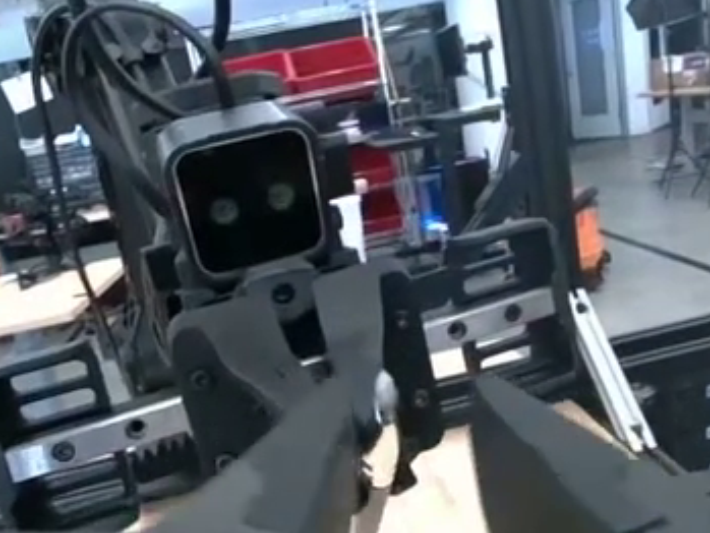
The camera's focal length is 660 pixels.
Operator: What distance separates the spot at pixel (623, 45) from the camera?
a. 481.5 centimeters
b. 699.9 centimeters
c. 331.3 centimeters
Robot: a. 481.5 centimeters
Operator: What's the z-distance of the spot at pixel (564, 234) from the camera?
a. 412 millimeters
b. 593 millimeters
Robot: b. 593 millimeters
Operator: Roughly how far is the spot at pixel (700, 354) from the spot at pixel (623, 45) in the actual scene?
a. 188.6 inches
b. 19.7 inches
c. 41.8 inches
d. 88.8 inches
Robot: a. 188.6 inches
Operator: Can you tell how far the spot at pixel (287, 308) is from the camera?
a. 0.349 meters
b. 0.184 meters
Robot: b. 0.184 meters
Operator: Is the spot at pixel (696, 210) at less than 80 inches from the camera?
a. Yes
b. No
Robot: b. No
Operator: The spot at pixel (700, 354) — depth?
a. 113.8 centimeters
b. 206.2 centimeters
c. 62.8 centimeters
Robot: c. 62.8 centimeters
